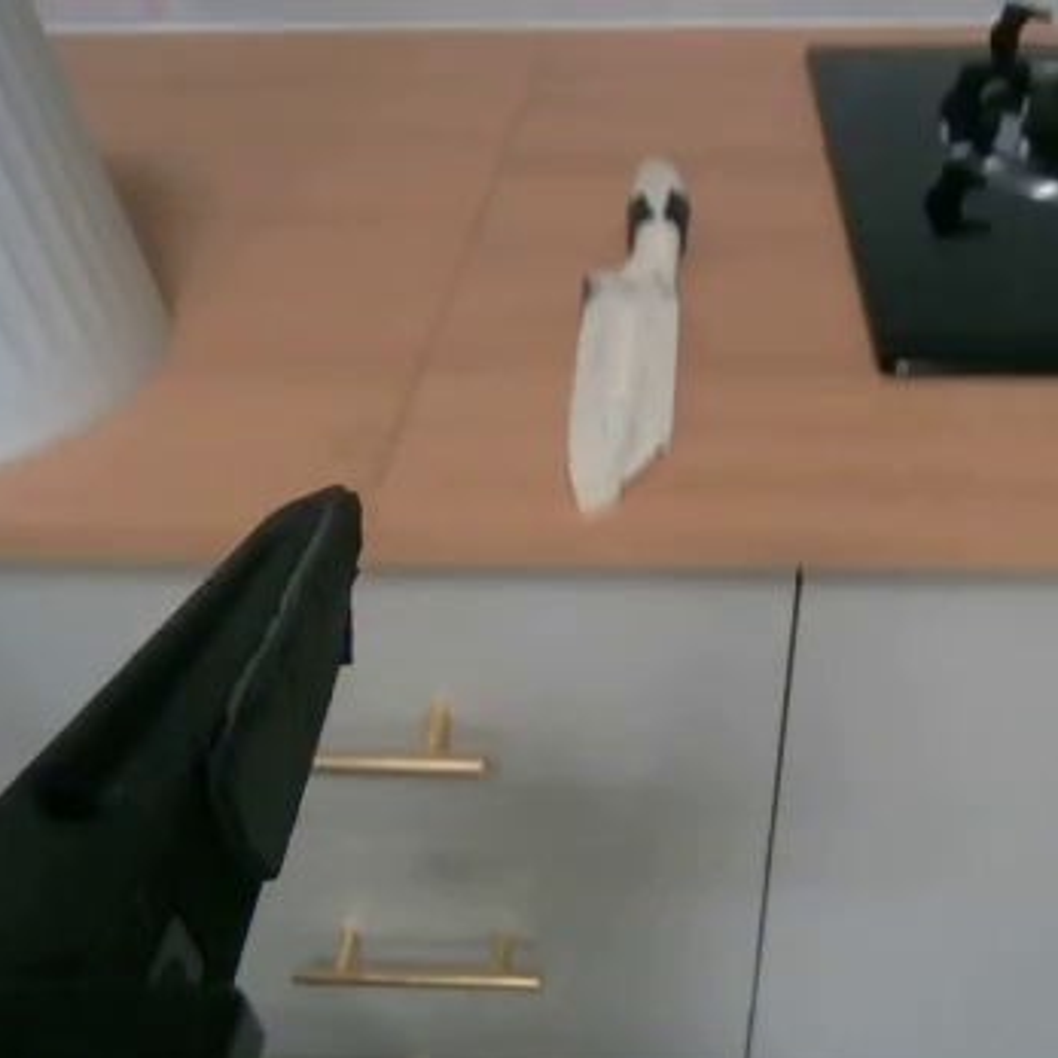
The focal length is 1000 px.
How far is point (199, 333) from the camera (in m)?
0.450
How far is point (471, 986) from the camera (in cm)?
64.6
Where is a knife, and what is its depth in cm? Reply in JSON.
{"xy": [626, 373], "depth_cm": 41.2}
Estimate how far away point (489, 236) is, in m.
0.518
